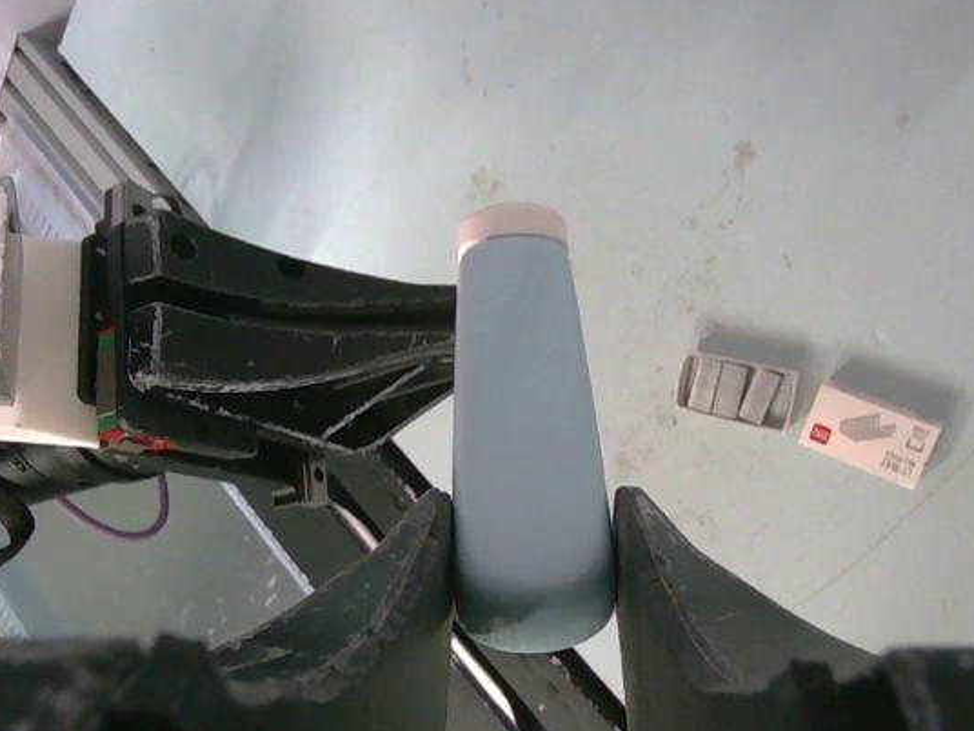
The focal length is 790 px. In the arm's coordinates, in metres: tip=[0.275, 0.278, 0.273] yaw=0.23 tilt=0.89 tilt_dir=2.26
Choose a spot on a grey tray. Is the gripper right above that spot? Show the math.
Grey tray: pixel (740, 384)
Spot straight below the gripper: (805, 383)
Gap right in the image: about -0.029 m
Gap up in the image: about 0.000 m
Image right, in the arm's axes = (cos(yaw), sin(yaw)) = (cos(0.23), sin(0.23)) = (0.974, 0.228)
Image up, in the arm's axes = (-sin(yaw), cos(yaw)) = (-0.228, 0.974)
Move = gap right * image right + gap up * image up = -0.029 * (0.974, 0.228) + 0.000 * (-0.228, 0.974) = (-0.028, -0.007) m
Target = tip + move = (0.275, 0.278) + (-0.028, -0.007) = (0.247, 0.271) m
Distance to move = sqrt((-0.028)^2 + (-0.007)^2) = 0.029 m
Lined up (within 0.02 m)? 0.029 >= 0.02, so no
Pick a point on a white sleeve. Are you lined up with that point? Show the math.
White sleeve: pixel (876, 422)
Spot straight below the gripper: (805, 383)
Gap right in the image: about 0.033 m
Gap up in the image: about -0.015 m
Image right, in the arm's axes = (cos(yaw), sin(yaw)) = (cos(0.23), sin(0.23)) = (0.974, 0.228)
Image up, in the arm's axes = (-sin(yaw), cos(yaw)) = (-0.228, 0.974)
Move = gap right * image right + gap up * image up = 0.033 * (0.974, 0.228) + (-0.015) * (-0.228, 0.974) = (0.036, -0.007) m
Target = tip + move = (0.275, 0.278) + (0.036, -0.007) = (0.311, 0.271) m
Distance to move = sqrt(0.036^2 + (-0.007)^2) = 0.037 m
Lined up (within 0.02 m)? 0.037 >= 0.02, so no
